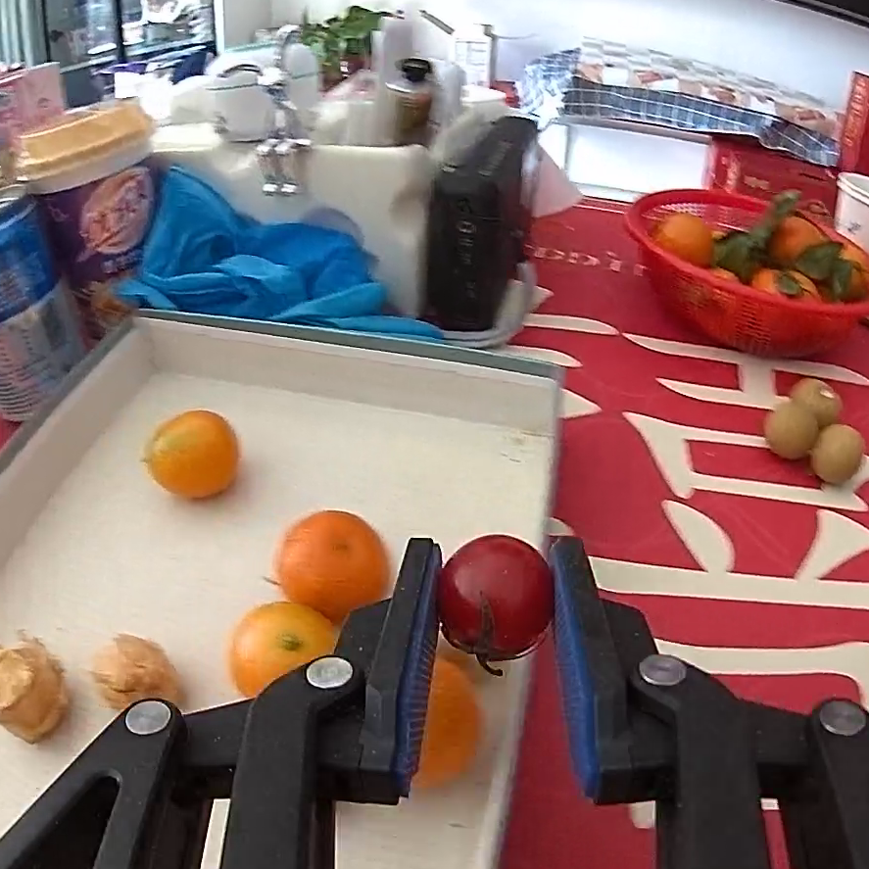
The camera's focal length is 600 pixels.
- the red cherry tomato at 495,598 broader than 1 centimetre
- Yes
- What's the camera's distance to the red cherry tomato at 495,598?
- 10.5 centimetres
- How far from the camera would you say the grey-walled white tray at 351,385 is?
- 25.7 centimetres
